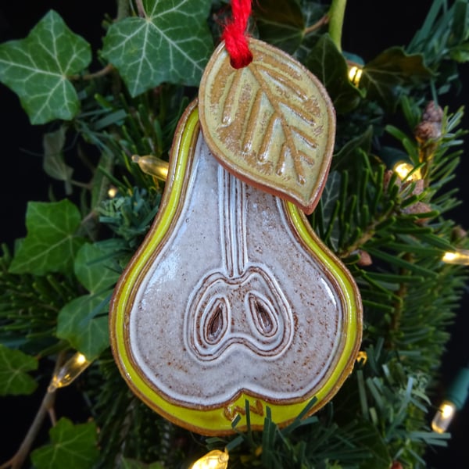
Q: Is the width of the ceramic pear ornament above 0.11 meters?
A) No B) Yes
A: A
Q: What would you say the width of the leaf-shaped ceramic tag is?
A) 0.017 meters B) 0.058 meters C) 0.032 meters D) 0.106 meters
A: C
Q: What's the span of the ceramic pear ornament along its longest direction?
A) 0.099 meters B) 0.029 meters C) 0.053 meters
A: A
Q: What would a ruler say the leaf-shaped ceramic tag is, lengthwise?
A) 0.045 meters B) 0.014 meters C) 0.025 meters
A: A
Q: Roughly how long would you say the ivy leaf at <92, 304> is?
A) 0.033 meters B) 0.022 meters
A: A
